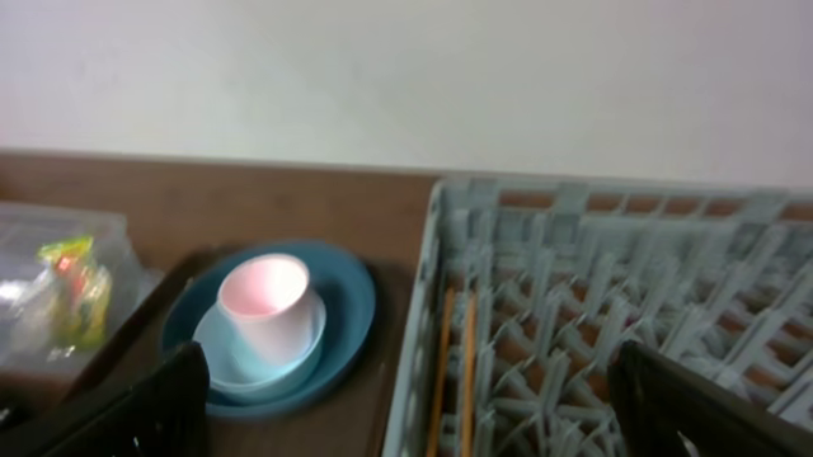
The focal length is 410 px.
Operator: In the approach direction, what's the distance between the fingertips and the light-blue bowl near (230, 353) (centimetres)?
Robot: 23.9 centimetres
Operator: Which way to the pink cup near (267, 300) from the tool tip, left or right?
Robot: left
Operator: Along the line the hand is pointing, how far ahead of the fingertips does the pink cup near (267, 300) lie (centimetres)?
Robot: 25.2 centimetres
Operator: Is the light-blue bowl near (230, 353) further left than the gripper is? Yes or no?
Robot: yes
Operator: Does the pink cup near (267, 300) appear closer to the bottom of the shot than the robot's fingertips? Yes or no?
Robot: no
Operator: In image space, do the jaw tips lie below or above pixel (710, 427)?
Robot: above
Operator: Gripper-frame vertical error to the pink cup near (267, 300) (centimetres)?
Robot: down: 15.3 centimetres
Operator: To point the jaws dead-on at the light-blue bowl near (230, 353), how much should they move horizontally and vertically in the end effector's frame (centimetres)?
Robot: left: 16.9 centimetres; down: 20.7 centimetres
